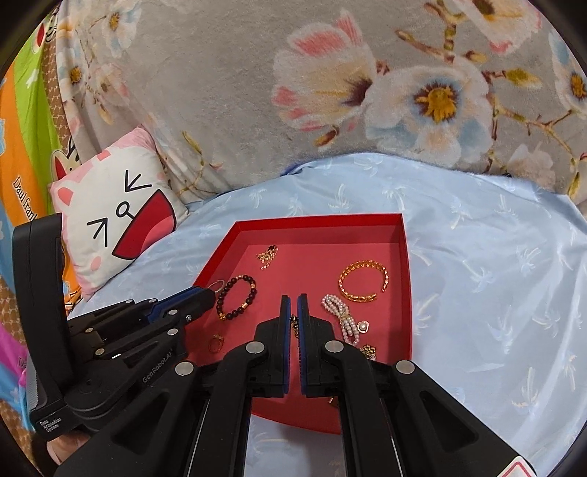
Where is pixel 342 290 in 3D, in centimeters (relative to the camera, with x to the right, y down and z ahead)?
(5.3, 4.8, 24.7)

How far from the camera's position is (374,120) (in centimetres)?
29.9

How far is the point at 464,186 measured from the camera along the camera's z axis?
264 millimetres

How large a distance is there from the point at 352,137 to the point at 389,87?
0.111 metres

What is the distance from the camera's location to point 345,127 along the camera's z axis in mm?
326

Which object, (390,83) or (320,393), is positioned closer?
(320,393)

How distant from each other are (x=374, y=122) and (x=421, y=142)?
0.269ft

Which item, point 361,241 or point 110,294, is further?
point 110,294

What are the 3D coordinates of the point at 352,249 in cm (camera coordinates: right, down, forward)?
(7.7, 0.4, 29.6)

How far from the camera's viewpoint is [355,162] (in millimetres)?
351

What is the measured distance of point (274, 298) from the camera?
27.3 cm

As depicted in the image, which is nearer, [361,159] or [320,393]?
[320,393]

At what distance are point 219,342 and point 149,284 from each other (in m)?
0.228

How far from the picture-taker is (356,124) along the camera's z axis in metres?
0.315

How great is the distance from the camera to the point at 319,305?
0.249 metres

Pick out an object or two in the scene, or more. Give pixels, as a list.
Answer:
- pearl bracelet (343,316)
- gold chain (294,325)

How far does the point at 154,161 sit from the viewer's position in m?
0.483

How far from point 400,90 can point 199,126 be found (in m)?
0.375
